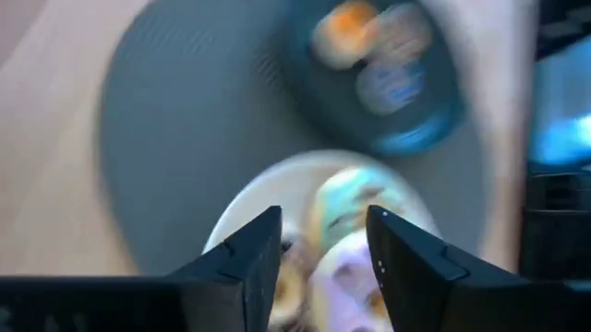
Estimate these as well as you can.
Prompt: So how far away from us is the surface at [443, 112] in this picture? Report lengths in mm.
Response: 285

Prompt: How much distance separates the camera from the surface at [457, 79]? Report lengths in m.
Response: 0.303

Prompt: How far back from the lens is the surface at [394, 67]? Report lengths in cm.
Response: 27.0

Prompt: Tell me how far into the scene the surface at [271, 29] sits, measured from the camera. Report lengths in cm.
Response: 25.3

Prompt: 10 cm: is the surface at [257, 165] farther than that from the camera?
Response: Yes.

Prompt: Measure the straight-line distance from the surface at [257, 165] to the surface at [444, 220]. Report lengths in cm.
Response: 18.2

